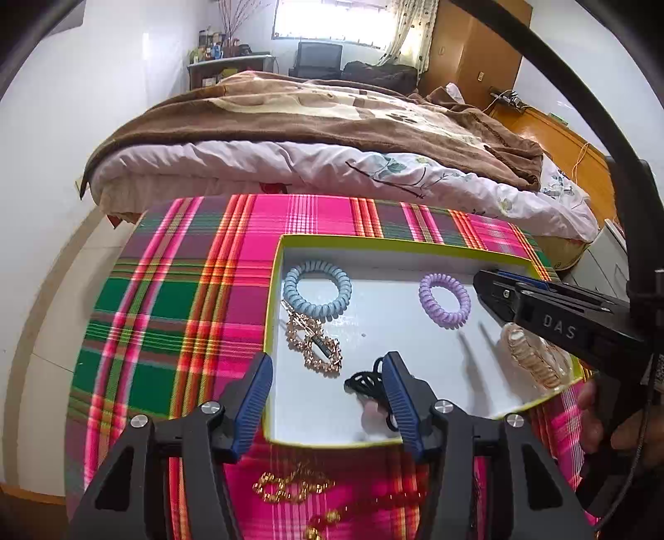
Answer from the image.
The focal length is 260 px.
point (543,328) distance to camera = 9.1 cm
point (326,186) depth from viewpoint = 51.5 cm
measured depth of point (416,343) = 18.6 cm
